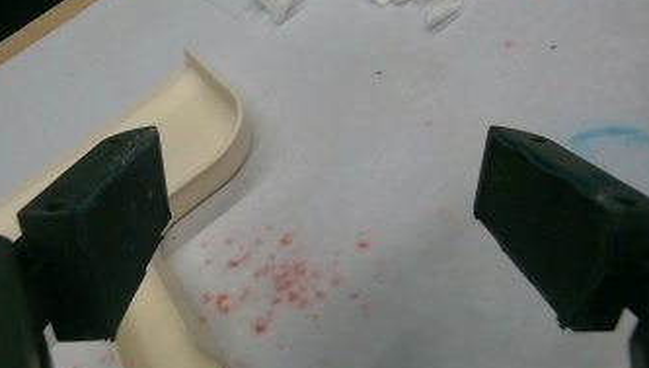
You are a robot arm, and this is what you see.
(1) For the log: distance between pixel (230, 127) and pixel (96, 357)?
A: 0.21 metres B: 0.12 metres
Solution: B
(2) Looking at this photo, what's the depth of pixel (305, 359)?
A: 0.23 metres B: 0.10 metres C: 0.15 metres
Solution: C
(3) How far away from the viewer does pixel (96, 357) sit?
A: 0.10 metres B: 0.17 metres
Solution: B
(4) how far apart pixel (191, 76) and pixel (147, 363)
A: 0.16 metres B: 0.11 metres
Solution: A
(5) Which one is less deep in the scene, pixel (427, 127) or pixel (191, 76)?
A: pixel (191, 76) B: pixel (427, 127)
Solution: B
(6) If you stretched a string from pixel (143, 84) straight to pixel (305, 359), how long would it be?
A: 0.29 metres B: 0.20 metres
Solution: B
(7) So how far away from us is pixel (147, 363) in this picture?
A: 0.16 metres B: 0.09 metres C: 0.29 metres
Solution: A
(8) What's the range from the camera to pixel (230, 127)?
A: 0.22 metres B: 0.13 metres C: 0.37 metres D: 0.08 metres
Solution: A
